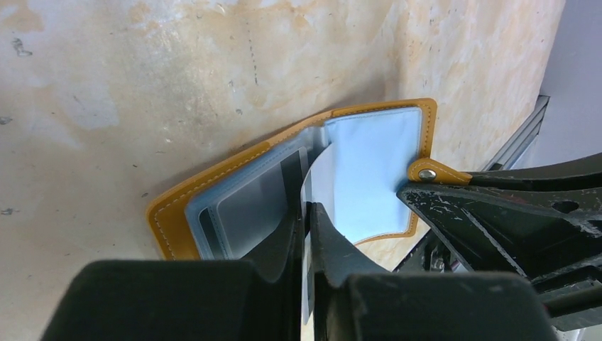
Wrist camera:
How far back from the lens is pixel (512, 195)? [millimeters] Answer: 157 millimeters.
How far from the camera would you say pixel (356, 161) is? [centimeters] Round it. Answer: 18 centimeters.
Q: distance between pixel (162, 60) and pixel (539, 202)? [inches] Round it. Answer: 7 inches.
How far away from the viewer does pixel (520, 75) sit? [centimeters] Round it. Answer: 39 centimeters.
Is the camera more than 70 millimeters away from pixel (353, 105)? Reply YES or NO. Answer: YES.
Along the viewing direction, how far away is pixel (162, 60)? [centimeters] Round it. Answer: 10 centimeters.
